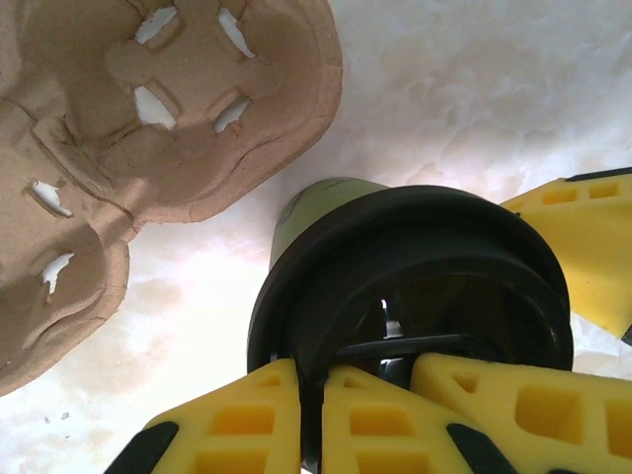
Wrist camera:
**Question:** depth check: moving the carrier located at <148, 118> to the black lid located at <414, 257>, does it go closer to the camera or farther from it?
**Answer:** Closer.

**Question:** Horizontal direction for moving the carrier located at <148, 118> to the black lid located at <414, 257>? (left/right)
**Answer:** Right.

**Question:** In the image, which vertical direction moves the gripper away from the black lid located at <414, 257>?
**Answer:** Down.

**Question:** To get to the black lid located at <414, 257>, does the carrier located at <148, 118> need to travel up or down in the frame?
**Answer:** Down.

